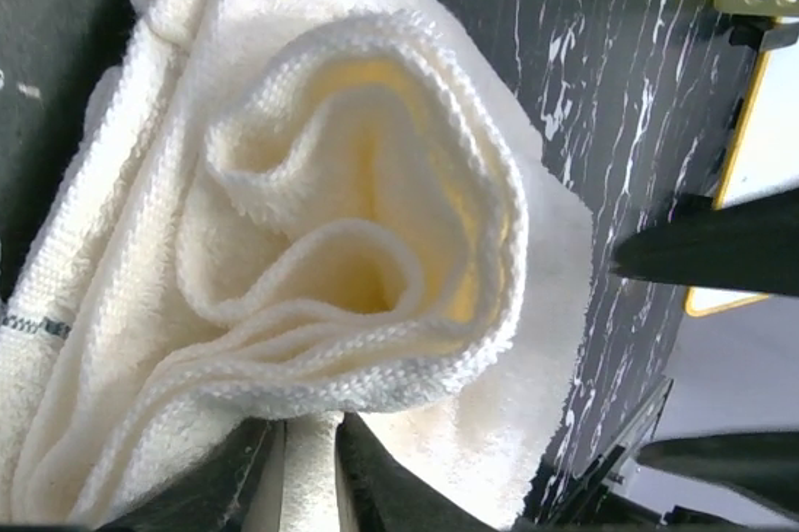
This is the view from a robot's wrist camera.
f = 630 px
The Euclidean distance from the gripper fingertips to the towel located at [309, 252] is 5.2 centimeters.
